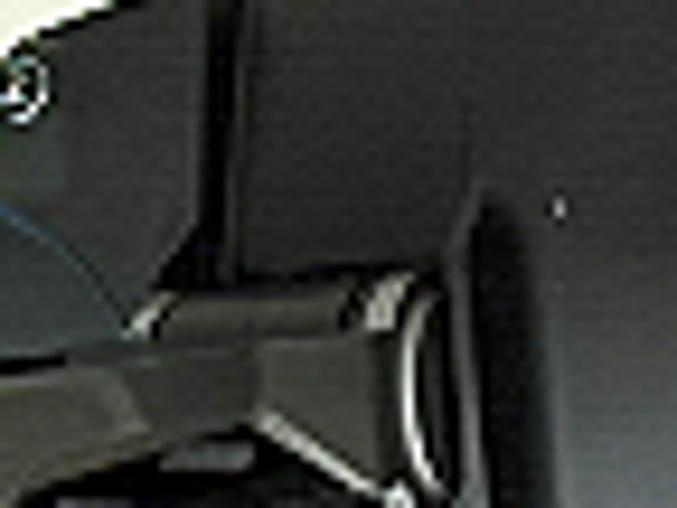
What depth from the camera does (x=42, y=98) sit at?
2.133 feet

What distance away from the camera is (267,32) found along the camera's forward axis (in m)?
0.618

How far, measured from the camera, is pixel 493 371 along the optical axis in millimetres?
449

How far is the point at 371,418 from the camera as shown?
0.390 m

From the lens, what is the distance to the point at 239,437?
0.380 meters

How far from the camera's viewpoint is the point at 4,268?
0.665m

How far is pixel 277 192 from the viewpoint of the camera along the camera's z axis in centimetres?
58.6

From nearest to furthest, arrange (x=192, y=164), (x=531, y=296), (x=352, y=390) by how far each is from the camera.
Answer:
(x=352, y=390) → (x=531, y=296) → (x=192, y=164)

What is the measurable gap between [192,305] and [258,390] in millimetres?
140

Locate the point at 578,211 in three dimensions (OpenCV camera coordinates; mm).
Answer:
(123, -22, 445)

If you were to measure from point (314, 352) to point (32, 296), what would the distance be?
1.181ft

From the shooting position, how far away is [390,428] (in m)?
0.396

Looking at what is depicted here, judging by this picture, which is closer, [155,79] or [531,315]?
[531,315]

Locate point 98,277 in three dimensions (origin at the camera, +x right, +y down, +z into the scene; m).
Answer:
(-0.174, 0.017, 0.609)

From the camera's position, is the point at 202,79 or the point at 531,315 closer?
the point at 531,315

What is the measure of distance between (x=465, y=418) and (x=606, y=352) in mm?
78

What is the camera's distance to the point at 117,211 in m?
0.611

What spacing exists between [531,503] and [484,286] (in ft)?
0.363

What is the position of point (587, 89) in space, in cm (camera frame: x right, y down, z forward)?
(13.0, -8.7, 45.0)

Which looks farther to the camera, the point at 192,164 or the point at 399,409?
the point at 192,164

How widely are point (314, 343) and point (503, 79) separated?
19.5cm

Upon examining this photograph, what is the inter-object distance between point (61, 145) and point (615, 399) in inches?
17.44

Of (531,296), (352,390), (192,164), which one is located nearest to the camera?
(352,390)
